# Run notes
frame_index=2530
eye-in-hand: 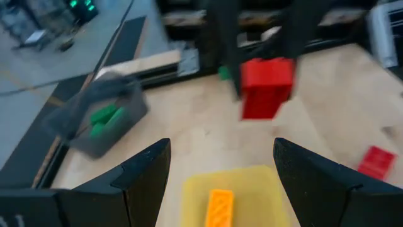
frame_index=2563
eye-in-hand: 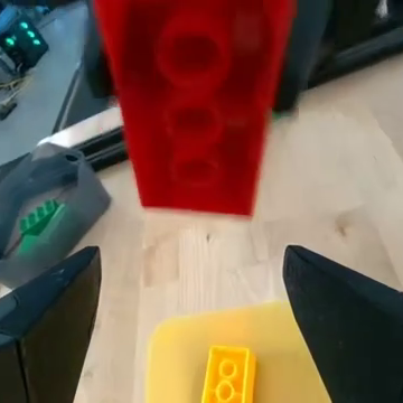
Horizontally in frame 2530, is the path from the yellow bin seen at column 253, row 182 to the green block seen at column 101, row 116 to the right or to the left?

left

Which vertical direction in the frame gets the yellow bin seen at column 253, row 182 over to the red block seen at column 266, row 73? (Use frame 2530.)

up

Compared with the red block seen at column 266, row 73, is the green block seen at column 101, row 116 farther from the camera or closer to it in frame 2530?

farther

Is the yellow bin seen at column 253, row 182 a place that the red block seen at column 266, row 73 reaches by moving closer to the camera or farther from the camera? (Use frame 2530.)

farther

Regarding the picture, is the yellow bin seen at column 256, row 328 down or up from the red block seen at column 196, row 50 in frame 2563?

down

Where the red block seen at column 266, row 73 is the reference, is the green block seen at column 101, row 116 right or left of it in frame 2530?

left

